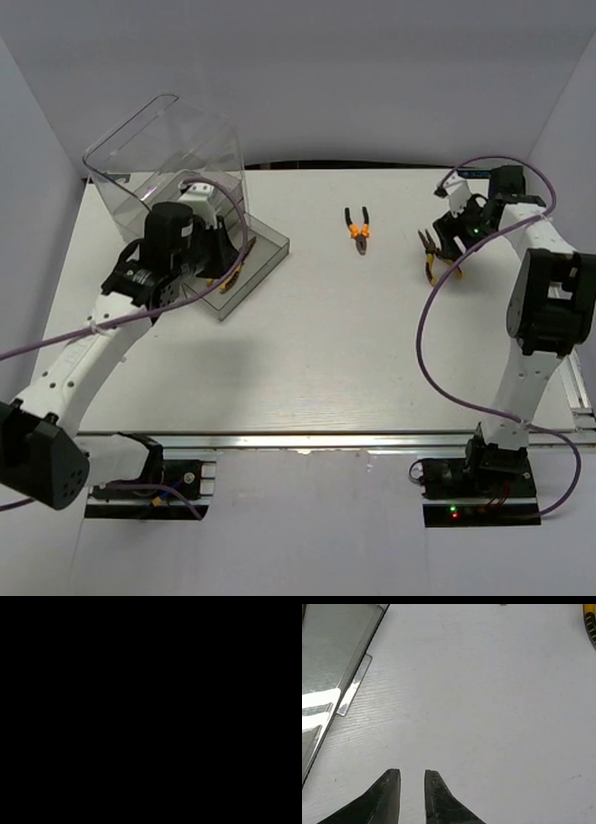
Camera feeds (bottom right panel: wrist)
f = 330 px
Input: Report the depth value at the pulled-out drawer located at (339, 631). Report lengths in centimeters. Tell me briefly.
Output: Approximately 36.8 cm.
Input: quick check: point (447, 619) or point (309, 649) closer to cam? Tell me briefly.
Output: Point (309, 649), it seems.
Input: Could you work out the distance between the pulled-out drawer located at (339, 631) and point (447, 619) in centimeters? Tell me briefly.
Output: Approximately 14.1 cm.
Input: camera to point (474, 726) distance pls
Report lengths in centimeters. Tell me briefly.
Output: The camera is 41.8 cm from point (474, 726).
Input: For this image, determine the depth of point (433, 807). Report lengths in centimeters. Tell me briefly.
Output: 9.5 cm, roughly.
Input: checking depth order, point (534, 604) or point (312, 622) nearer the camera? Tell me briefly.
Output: Should be point (312, 622).
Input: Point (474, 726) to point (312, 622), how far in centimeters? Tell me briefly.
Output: The distance is about 22.6 cm.
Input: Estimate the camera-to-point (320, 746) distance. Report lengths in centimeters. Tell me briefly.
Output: Its depth is about 33.5 cm.
